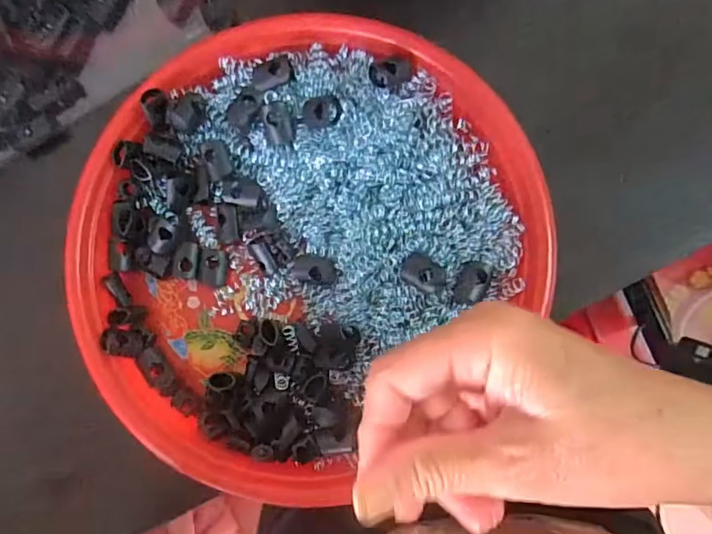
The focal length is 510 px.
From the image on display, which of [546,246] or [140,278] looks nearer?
[546,246]

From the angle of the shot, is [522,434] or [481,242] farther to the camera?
[481,242]

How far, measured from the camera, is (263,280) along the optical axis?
27.2 centimetres

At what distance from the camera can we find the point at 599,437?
0.162 m

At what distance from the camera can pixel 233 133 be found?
0.272 m

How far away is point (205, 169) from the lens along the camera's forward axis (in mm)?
271

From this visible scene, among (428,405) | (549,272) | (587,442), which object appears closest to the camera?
(587,442)

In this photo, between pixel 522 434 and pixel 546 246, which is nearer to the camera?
pixel 522 434

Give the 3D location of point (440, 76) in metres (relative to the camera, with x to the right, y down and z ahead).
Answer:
(0.041, -0.093, 0.265)

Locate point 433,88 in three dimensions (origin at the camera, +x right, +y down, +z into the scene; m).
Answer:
(0.038, -0.088, 0.267)

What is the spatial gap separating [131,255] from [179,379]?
74 mm

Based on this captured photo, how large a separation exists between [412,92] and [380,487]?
190 mm

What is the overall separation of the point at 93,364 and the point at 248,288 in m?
0.089

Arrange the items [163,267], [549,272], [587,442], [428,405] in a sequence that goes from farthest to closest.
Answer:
[163,267] → [549,272] → [428,405] → [587,442]

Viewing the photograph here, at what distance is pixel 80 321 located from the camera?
254mm

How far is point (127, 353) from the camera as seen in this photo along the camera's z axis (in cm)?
26.3

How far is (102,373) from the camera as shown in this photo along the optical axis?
9.90 inches

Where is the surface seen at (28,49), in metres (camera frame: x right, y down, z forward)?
(-0.186, -0.123, 0.285)

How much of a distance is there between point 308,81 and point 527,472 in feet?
0.675

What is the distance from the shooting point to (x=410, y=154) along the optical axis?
265mm

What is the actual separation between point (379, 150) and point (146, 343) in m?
0.159

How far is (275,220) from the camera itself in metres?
0.263

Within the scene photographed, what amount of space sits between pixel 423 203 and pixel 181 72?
14.6 centimetres
